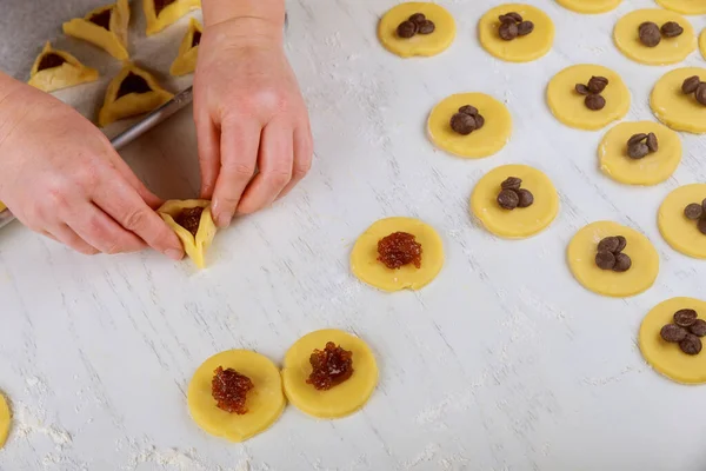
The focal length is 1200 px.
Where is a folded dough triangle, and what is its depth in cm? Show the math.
Location: (131, 95)
Opposite edges: (98, 115), (157, 83)
Size in the image = sqrt((157 - 98)^2 + (115 - 83)^2) = 67 px
Actual size ≈ 5.7 cm
Distance = focal length * actual size / size in the image = 1200 * 5.7 / 67 = 102.1 cm
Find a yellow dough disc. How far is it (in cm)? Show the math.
Location: (339, 392)
Opposite edges: (282, 377), (377, 375)
Size in the image = sqrt((377 - 282)^2 + (377 - 375)^2) = 95 px
Actual size ≈ 6.8 cm
Distance = focal length * actual size / size in the image = 1200 * 6.8 / 95 = 85.9 cm
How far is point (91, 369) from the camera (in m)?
0.886
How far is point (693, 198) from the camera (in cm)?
93.7
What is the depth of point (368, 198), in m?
0.963
